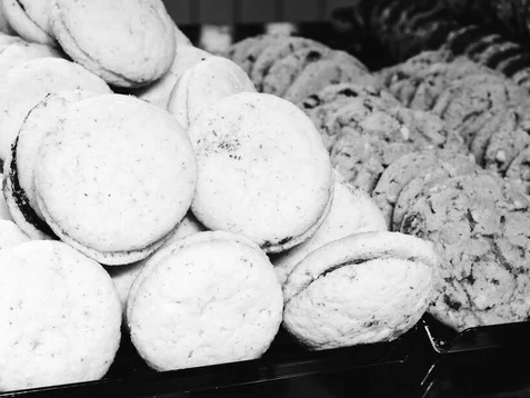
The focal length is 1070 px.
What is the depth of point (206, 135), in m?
0.51
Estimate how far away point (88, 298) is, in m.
0.46
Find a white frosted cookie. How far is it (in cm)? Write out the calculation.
Location: (115, 177)
Opposite edges: (99, 259), (130, 97)
Apparent size = sqrt((130 - 99)^2 + (259 - 97)^2) = 165 px
Real size ≈ 7.3 cm
Depth = focal length * real size / apparent size = 1070 * 7.3 / 165 = 47.3 cm
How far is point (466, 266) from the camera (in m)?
0.53
